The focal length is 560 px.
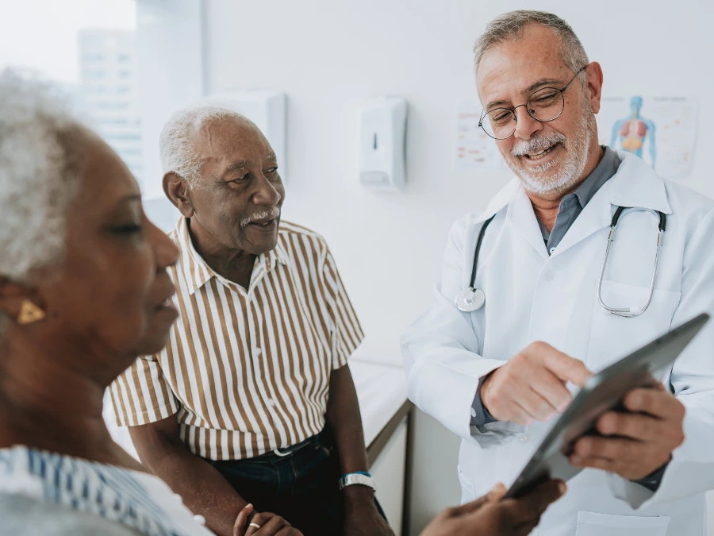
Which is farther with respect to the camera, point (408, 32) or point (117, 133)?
point (117, 133)

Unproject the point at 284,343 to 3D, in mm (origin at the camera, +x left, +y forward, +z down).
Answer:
(177, 1363, 183)

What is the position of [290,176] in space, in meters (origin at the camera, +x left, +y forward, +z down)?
(0.28, 2.36, -0.39)

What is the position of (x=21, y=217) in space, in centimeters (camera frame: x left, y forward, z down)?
(31, 52, -5)

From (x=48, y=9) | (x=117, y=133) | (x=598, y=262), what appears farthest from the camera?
(x=117, y=133)

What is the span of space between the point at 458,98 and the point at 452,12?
0.30m

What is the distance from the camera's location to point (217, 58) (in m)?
2.40

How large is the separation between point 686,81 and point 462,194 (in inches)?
31.1

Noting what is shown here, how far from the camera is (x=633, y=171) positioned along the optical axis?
1.27 metres

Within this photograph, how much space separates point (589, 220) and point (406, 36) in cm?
118

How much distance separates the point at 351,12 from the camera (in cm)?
215

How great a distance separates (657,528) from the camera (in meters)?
1.12

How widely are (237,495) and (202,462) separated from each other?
11cm

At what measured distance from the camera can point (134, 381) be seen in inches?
47.4

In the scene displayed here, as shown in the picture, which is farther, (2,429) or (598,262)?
(598,262)

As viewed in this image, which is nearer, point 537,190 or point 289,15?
point 537,190

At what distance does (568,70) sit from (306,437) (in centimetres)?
104

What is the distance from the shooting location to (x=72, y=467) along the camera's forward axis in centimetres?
56

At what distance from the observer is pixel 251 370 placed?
1309 mm

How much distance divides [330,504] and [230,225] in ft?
2.35

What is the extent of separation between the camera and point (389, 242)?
88.5 inches

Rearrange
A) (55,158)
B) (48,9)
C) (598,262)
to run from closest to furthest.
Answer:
(55,158), (598,262), (48,9)

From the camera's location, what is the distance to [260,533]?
1144 mm
